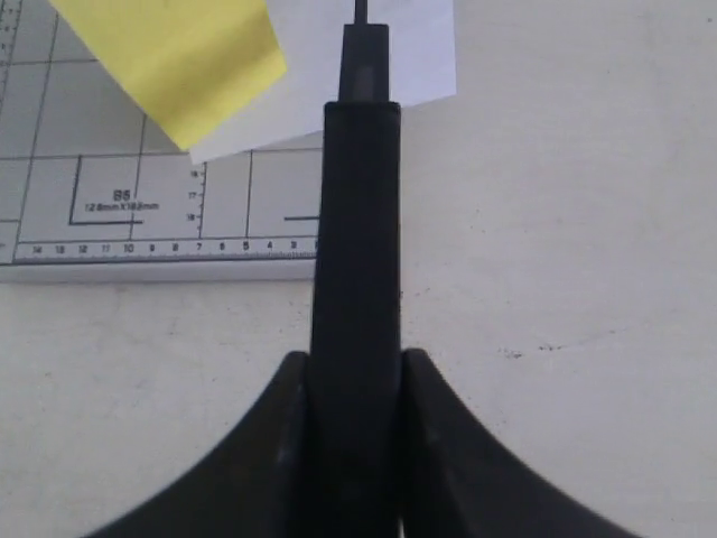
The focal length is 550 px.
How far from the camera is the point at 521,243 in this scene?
26.3 cm

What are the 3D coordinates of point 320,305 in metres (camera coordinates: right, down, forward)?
(-0.007, 0.011, 0.102)

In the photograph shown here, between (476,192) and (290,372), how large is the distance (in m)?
0.192

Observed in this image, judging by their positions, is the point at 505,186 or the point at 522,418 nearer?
the point at 522,418

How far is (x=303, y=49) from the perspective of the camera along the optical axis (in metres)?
0.257

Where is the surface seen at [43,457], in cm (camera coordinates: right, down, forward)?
(-14.4, 9.7, 25.5)

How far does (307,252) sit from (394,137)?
0.121 m

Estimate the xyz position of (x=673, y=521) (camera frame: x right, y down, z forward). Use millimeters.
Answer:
(129, 112, 226)

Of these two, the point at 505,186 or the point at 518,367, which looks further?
the point at 505,186

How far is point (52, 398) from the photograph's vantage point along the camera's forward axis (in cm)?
26.2

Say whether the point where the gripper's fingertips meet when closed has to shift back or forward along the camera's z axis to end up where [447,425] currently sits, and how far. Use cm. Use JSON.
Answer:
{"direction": "back", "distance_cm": 3.8}

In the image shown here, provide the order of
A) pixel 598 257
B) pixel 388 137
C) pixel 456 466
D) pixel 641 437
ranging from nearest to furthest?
pixel 456 466, pixel 388 137, pixel 641 437, pixel 598 257

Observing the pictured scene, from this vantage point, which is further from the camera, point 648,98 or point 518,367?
point 648,98

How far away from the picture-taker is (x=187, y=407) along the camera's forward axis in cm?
25.6

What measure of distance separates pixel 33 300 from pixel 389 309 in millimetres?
241

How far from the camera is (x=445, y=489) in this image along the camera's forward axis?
0.067 m

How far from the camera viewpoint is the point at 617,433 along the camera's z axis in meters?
0.237

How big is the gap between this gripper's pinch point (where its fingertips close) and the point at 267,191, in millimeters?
138

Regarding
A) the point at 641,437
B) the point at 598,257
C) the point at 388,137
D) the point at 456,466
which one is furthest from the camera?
the point at 598,257

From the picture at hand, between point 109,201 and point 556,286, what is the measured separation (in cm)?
20.5

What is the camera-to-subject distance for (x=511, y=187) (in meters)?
0.270

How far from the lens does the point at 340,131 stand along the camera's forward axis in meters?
0.117

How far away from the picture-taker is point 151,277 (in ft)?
0.840

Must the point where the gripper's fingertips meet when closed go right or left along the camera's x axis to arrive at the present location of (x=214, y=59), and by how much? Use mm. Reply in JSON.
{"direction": "left", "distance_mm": 54}

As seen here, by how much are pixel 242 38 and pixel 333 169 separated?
12.7 centimetres

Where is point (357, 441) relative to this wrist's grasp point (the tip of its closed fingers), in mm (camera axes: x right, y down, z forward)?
(1, -1, -32)

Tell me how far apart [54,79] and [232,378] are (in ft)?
0.540
